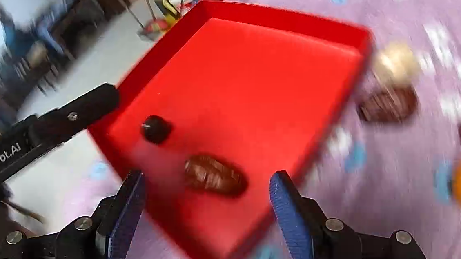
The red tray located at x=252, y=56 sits 0.266 m from the camera.
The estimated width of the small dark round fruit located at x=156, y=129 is 0.030 m.
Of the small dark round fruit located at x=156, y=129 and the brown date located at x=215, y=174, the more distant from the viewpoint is the small dark round fruit.
